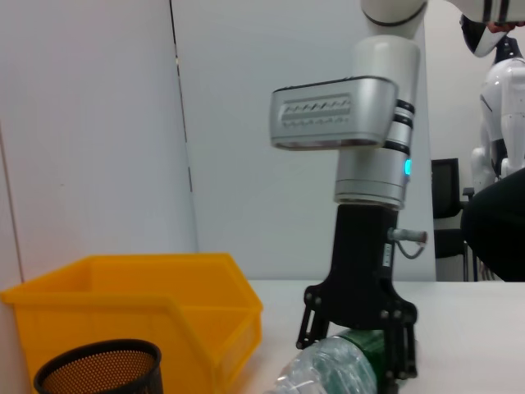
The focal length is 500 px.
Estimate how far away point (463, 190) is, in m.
2.451
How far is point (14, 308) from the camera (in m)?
0.470
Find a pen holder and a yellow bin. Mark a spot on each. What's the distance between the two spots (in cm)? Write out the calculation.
Pen holder: at (99, 370), depth ≈ 36.4 cm
Yellow bin: at (140, 304), depth ≈ 42.6 cm
Gap in the image plane ≈ 3.7 cm
Depth gap = 42.6 − 36.4 = 6.2 cm
Distance = √(gap in the image plane² + depth gap²) = √(3.7² + 6.2²) = 7.2 cm
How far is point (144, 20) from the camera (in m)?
0.731
